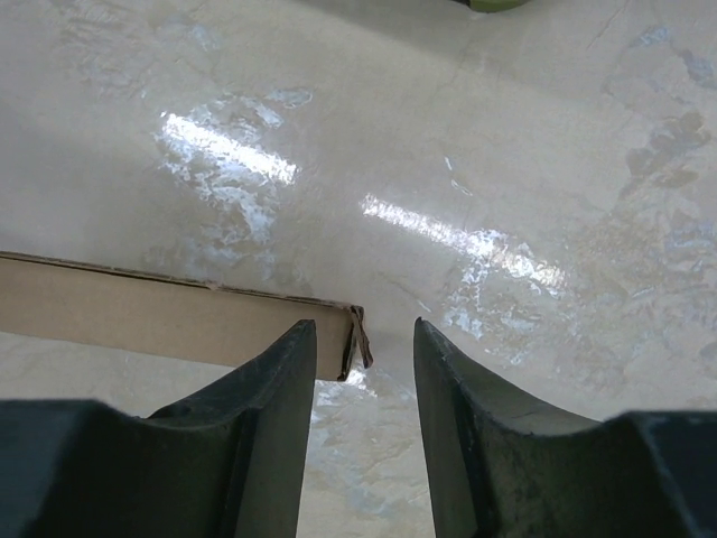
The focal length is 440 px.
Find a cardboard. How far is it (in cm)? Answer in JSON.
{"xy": [56, 299], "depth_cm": 17.8}
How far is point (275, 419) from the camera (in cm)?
8.2
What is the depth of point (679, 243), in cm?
29.7
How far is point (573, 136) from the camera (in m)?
0.30
